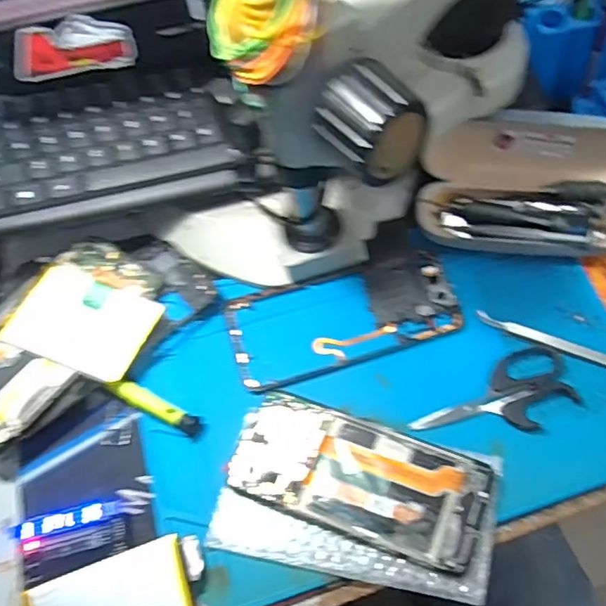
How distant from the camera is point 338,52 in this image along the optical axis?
0.294 metres

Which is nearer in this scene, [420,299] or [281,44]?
[281,44]

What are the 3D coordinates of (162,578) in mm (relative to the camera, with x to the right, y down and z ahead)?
(-80, 161, 325)

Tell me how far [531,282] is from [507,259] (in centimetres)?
2.7

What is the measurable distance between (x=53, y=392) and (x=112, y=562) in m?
0.119

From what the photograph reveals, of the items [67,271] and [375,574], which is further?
[67,271]

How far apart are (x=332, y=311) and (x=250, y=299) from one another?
6.2 cm

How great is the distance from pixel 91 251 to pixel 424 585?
33.2 cm

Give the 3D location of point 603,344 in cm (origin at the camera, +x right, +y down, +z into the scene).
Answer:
(22.0, 3.1, 37.6)

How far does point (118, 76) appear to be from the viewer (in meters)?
0.468

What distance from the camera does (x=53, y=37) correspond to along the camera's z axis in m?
0.404

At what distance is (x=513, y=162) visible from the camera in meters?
0.429

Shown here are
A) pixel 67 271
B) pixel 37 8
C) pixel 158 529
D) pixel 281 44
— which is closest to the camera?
pixel 281 44

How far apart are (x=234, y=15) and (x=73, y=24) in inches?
6.29

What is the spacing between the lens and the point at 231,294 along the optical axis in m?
0.431

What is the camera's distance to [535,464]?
34.0 centimetres

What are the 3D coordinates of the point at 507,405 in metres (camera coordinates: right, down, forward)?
(0.140, 0.071, 0.356)

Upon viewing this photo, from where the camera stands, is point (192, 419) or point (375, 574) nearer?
point (375, 574)

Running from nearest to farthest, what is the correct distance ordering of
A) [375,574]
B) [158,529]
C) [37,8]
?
1. [375,574]
2. [158,529]
3. [37,8]

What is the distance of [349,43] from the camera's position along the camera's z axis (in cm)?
29.4

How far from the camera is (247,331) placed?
16.29 inches

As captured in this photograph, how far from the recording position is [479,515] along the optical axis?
320 millimetres

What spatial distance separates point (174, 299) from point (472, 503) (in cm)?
25.4
